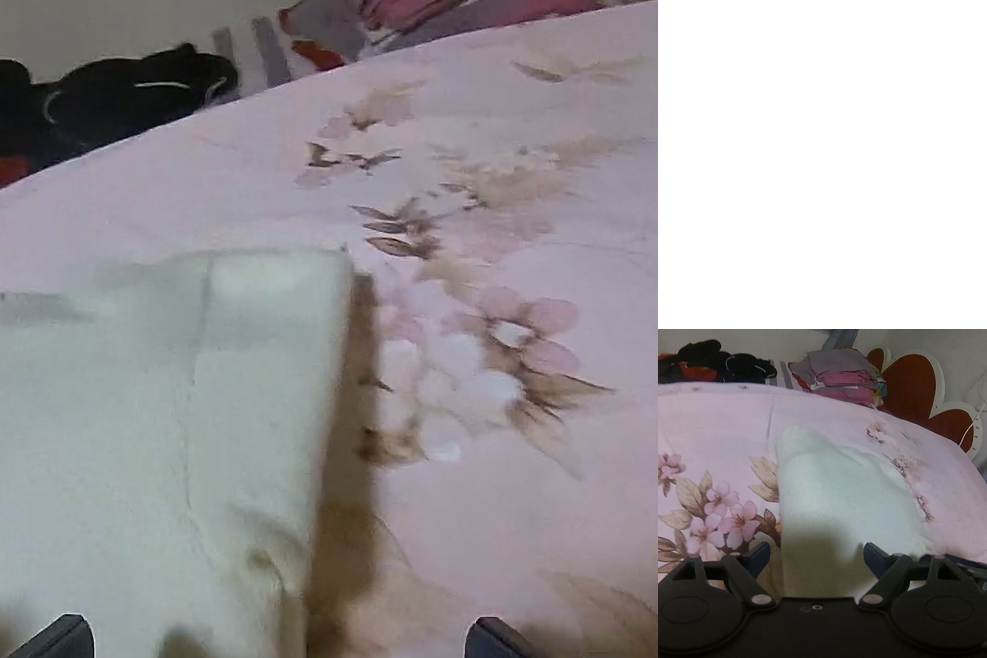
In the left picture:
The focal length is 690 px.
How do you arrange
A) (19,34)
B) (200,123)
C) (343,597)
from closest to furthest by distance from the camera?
(343,597)
(200,123)
(19,34)

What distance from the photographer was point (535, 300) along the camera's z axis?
265mm

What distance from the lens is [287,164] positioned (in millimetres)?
394

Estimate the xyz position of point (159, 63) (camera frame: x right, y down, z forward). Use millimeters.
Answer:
(-305, -511, 1226)

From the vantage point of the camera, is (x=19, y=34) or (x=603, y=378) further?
(x=19, y=34)

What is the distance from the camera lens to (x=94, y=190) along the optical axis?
0.435m

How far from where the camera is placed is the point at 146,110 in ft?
3.805

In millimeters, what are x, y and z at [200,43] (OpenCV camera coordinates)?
(-314, -751, 1681)

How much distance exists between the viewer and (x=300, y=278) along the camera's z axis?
0.279 meters

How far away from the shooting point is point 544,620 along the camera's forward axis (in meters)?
0.171

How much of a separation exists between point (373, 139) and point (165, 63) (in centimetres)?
98.9

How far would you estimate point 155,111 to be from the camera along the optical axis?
1166 mm

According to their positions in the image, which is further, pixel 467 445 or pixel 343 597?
pixel 467 445

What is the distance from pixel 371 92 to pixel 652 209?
20.7 centimetres

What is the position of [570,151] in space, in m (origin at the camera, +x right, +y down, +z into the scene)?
(0.124, -0.095, 0.338)

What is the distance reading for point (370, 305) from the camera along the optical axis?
0.944ft

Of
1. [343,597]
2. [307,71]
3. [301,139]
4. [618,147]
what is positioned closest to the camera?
[343,597]

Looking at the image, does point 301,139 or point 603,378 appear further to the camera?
point 301,139

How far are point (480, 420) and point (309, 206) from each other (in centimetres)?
16.7

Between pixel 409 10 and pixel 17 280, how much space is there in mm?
999

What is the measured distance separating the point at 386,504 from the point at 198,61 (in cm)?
125.9

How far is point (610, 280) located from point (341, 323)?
11.0 cm

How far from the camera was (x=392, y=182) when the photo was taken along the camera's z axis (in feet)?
1.155
